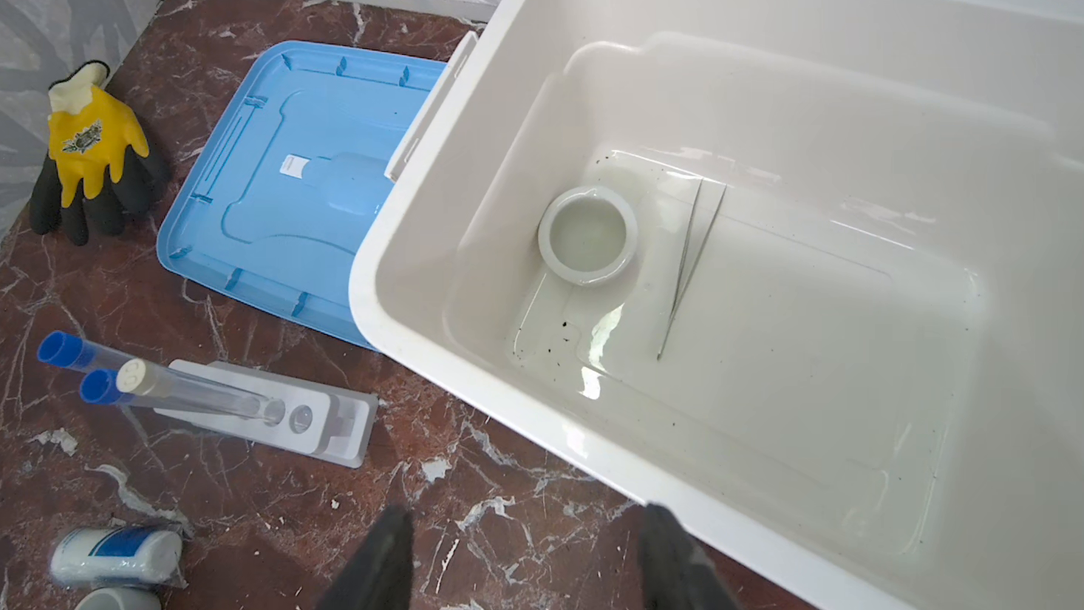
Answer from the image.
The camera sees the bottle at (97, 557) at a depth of 350 millimeters.
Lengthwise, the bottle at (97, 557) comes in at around 94 millimeters.
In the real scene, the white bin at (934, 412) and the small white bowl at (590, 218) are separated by 240 millimeters, point to point.
